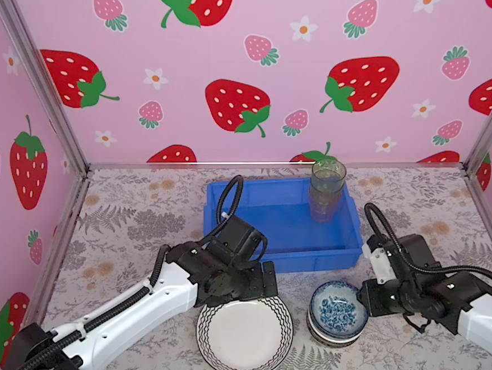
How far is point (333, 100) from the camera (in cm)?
111.2
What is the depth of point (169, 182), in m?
1.20
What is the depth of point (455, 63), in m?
1.02
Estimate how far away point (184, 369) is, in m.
0.87
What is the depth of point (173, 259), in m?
0.57
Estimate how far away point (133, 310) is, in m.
0.49
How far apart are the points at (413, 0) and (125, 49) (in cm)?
67.0
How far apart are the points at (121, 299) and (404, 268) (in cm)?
43.4
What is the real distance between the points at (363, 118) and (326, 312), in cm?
57.2
